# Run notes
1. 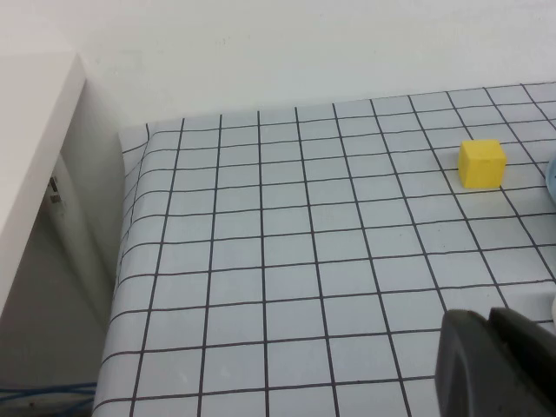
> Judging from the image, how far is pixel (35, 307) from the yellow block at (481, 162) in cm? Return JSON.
{"value_cm": 71.1}
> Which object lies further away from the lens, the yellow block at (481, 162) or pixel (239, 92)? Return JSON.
{"value": "pixel (239, 92)"}
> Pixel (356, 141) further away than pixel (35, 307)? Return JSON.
{"value": false}
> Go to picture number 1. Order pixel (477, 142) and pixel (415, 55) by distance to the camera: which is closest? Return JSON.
{"value": "pixel (477, 142)"}
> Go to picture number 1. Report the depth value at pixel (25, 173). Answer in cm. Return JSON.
{"value_cm": 45.5}
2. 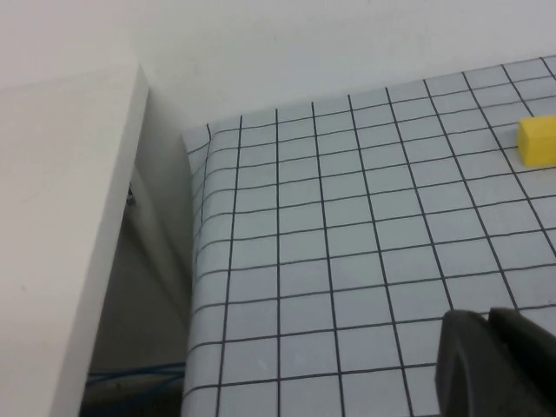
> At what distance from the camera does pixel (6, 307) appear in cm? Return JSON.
{"value_cm": 41.2}
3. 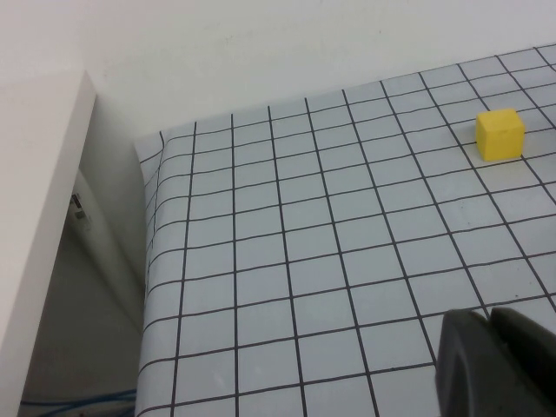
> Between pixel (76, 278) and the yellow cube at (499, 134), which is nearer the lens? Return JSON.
{"value": "yellow cube at (499, 134)"}
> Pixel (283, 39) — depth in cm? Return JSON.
{"value_cm": 65.3}
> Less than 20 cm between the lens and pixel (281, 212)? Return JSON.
{"value": false}
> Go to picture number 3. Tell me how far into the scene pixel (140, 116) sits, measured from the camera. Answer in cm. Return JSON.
{"value_cm": 69.8}
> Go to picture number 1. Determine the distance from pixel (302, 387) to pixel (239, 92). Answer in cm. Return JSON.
{"value_cm": 42.0}
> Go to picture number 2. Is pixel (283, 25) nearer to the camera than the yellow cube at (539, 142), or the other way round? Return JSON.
{"value": "yellow cube at (539, 142)"}
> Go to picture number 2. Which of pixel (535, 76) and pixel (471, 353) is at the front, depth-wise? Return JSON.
{"value": "pixel (471, 353)"}
